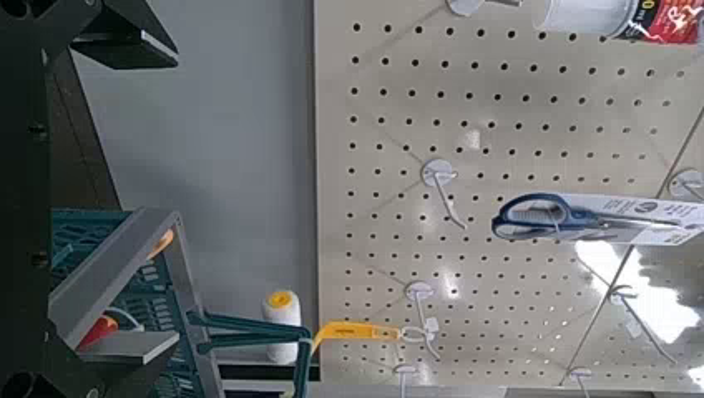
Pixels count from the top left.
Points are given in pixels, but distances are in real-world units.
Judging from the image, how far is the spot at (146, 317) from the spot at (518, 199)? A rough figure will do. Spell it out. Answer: thirty-eight centimetres
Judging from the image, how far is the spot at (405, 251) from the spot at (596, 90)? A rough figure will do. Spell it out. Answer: twenty-seven centimetres
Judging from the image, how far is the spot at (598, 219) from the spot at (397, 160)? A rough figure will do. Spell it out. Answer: twenty centimetres
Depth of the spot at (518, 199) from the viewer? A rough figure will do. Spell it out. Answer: thirty-one centimetres
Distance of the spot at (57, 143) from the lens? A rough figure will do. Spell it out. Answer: thirty-seven centimetres
